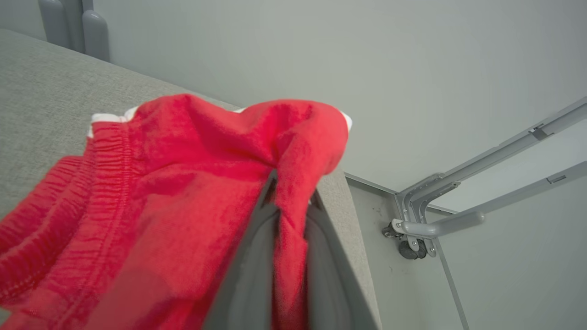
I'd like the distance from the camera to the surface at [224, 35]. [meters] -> roughly 0.408 m
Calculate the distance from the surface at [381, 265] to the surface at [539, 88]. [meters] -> roughly 0.614 m
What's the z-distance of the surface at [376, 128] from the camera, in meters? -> roughly 0.610 m
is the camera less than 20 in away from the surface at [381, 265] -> no
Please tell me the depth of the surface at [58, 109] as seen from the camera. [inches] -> roughly 5.7 in
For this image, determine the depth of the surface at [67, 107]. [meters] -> roughly 0.150 m
